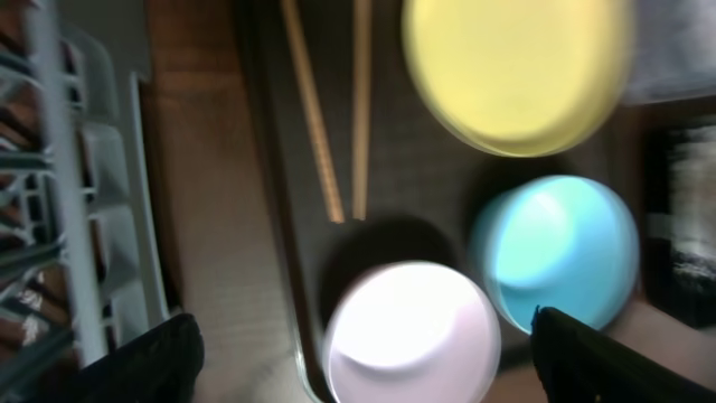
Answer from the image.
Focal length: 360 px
In the wrist camera view, aligning the jaws with the yellow plate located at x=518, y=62 takes a move of thirteen centimetres to the right and five centimetres up.
The arm brings its fingertips to the wooden chopstick located at x=294, y=29 by translating the gripper five centimetres to the left, seven centimetres up and twenty-one centimetres forward.
The blue bowl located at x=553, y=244 sits twenty-seven centimetres from the gripper's fingertips.
